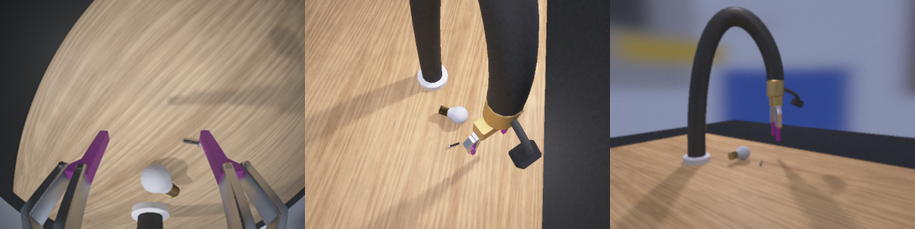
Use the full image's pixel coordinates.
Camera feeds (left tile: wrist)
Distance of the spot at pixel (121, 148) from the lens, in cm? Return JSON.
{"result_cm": 22.6}
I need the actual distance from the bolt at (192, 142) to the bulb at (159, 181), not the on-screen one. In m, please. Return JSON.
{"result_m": 0.075}
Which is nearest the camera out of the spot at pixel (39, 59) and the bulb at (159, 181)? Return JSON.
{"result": "bulb at (159, 181)"}
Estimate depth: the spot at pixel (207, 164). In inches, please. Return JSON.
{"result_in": 9.6}
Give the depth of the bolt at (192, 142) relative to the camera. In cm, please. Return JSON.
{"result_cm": 21.3}
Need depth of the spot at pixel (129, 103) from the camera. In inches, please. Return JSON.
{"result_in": 7.6}
